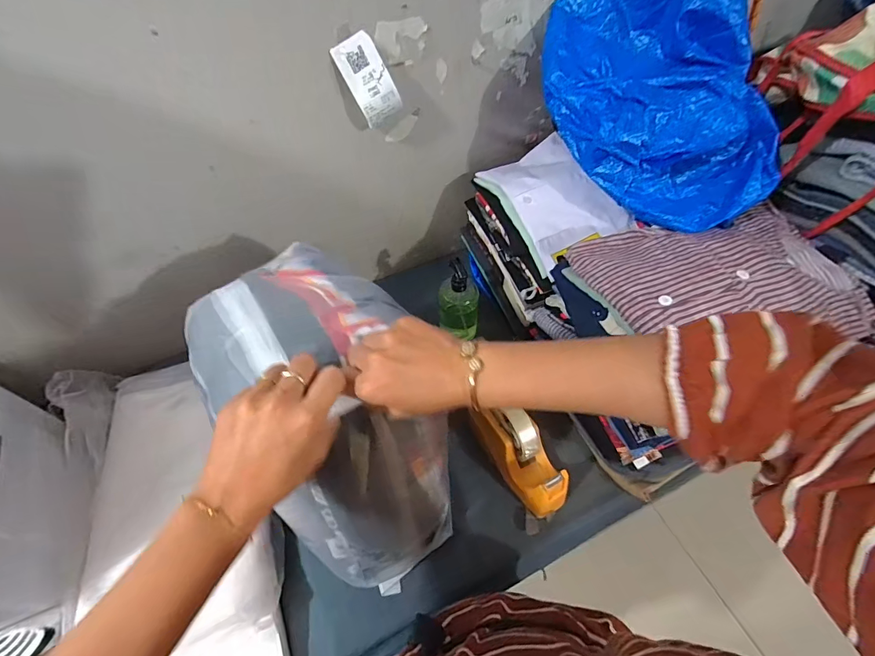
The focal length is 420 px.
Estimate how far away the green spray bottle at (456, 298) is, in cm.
74.0
